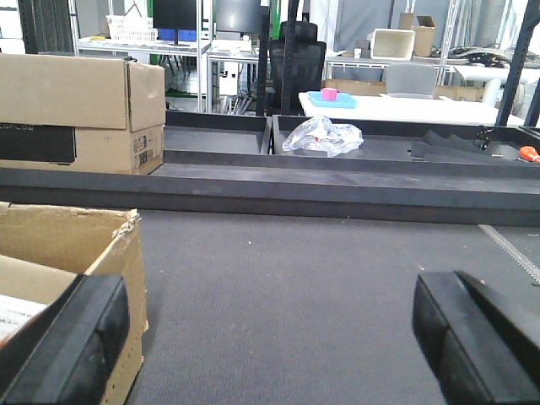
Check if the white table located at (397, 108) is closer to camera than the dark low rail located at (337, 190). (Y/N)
N

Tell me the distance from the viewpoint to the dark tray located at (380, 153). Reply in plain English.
I'd say 151.4cm.

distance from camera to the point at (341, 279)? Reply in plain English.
67.4cm or so.

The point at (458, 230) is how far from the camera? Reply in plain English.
The depth is 85.7cm.

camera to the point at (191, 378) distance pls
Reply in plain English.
Close to 48.0cm.

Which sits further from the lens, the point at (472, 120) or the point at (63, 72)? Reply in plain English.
The point at (472, 120), by depth.

